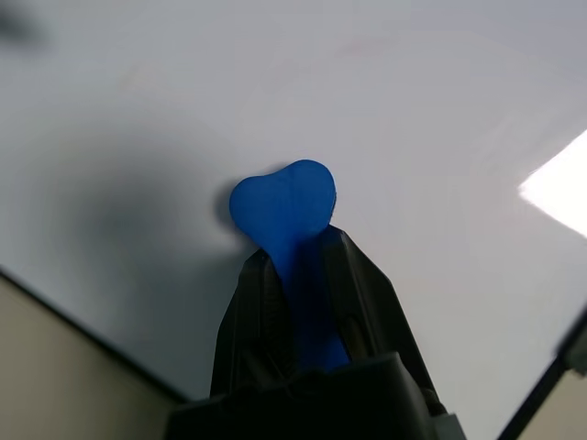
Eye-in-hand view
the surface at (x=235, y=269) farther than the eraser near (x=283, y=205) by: 2.4 cm.
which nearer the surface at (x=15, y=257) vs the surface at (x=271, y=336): The surface at (x=271, y=336).
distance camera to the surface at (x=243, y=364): 8.5 cm.
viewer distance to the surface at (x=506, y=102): 13.4 cm.
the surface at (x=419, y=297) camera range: 14.7 cm.
